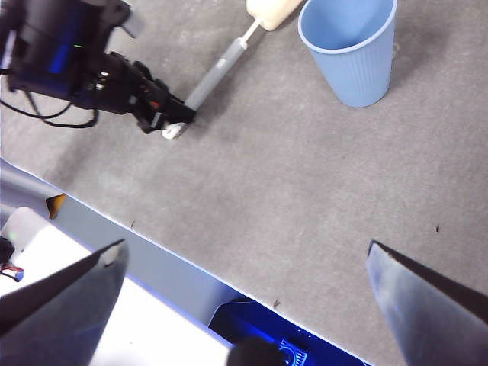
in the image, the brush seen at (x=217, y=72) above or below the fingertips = above
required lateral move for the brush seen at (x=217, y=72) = left
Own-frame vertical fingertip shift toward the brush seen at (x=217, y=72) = up
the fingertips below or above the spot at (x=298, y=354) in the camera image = above
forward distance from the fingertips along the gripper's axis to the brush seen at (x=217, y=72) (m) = 0.372
